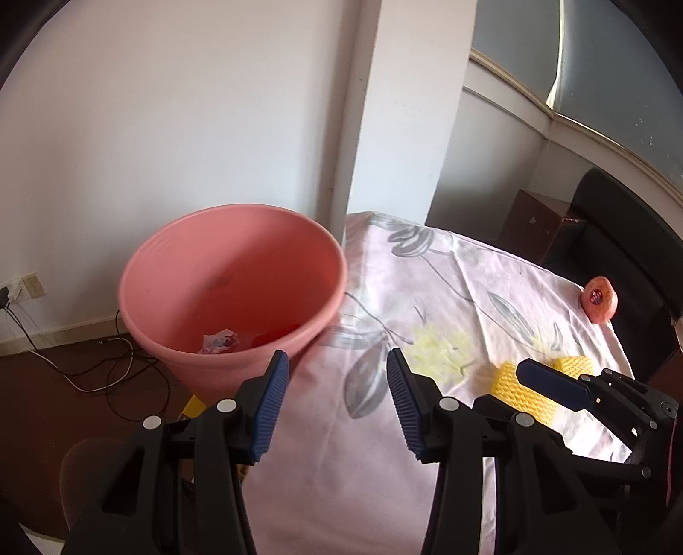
I'm wondering how far pixel column 297, row 306 is from pixel column 153, row 333. (in inches) Number only.
7.5
Is pixel column 153, row 333 or is pixel column 297, row 306 the farther one from the camera?
pixel column 297, row 306
Tell me: pixel column 402, row 255 or pixel column 428, row 225, which is nearer the camera?
pixel column 402, row 255
How far does the camera sit from pixel column 116, row 270 (inches)? Number only.
21.6
What's the distance from my viewpoint to pixel column 258, row 190 (inches)? Number only.
23.9
How far is pixel column 330, row 188 from me, looking through this camera (inches)? Number only.
27.0
